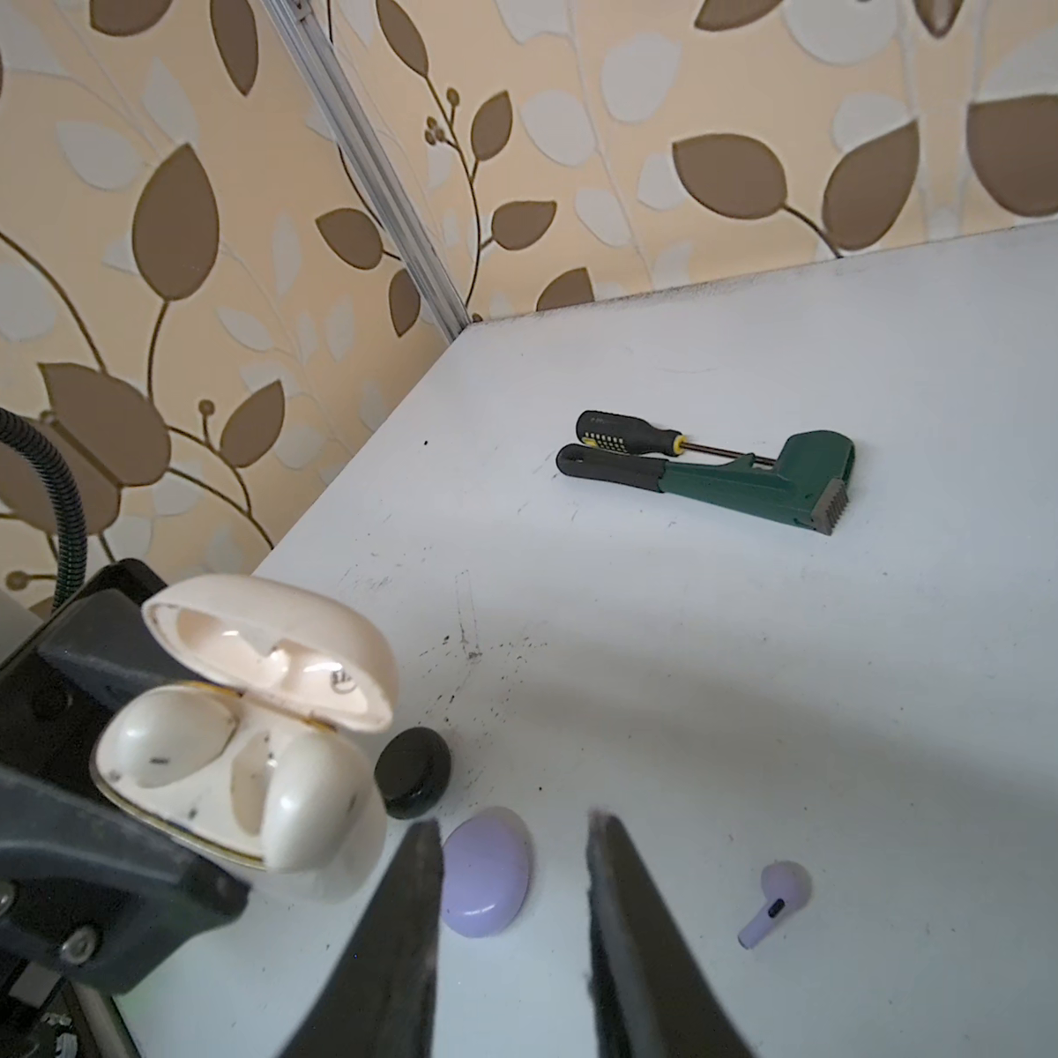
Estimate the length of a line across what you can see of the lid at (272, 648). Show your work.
True span ≈ 2.3 cm
Edges: (253, 698), (296, 587)
Span in pixels = √((296 − 253)² + (698 − 587)²) = 119 px
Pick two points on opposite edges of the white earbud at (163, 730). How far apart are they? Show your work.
True span ≈ 1.6 cm
Edges: (143, 693), (188, 774)
Span in pixels = √((188 − 143)² + (774 − 693)²) = 93 px
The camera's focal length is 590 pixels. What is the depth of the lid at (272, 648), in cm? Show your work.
Distance from the camera = focal length × true span ÷ span in pixels = 590 × 2.3 ÷ 119 = 11.4 cm
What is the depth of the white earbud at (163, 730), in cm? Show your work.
Distance from the camera = focal length × true span ÷ span in pixels = 590 × 1.6 ÷ 93 = 10.2 cm
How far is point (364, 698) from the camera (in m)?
0.108
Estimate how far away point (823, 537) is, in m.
0.345
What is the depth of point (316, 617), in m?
0.108
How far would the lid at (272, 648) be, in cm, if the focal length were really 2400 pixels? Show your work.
Distance from the camera = focal length × true span ÷ span in pixels = 2400 × 2.3 ÷ 119 = 46.4 cm
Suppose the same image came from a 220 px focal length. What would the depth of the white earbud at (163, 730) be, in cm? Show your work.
Distance from the camera = focal length × true span ÷ span in pixels = 220 × 1.6 ÷ 93 = 3.8 cm
